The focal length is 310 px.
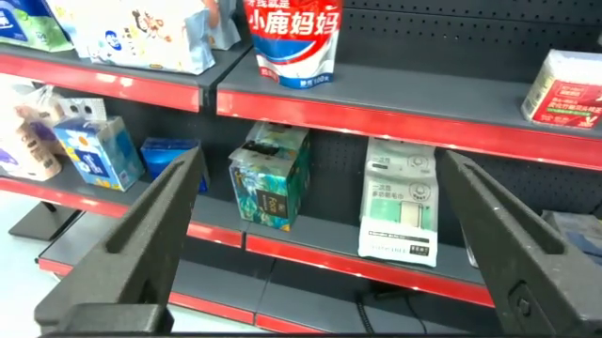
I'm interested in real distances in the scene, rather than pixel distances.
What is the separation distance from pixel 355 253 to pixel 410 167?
251mm

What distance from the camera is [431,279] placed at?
68.2cm

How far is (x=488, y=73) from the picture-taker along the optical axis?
54.1cm

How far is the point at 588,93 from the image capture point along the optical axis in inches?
14.93

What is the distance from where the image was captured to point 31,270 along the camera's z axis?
122.7 cm

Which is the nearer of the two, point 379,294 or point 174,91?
point 174,91

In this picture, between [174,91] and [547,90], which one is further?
[174,91]

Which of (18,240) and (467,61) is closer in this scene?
(467,61)

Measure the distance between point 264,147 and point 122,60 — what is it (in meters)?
0.312

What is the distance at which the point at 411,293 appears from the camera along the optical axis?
1.009 meters

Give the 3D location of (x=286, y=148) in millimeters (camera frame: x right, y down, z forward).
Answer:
(-36, -57, 696)

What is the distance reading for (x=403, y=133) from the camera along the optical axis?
1.480 feet

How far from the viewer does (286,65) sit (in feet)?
1.557

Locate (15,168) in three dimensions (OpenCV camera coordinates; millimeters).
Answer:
(-820, -17, 872)

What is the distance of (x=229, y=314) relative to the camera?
3.236 ft

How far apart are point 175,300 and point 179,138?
543mm

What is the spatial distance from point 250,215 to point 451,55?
55.5 centimetres
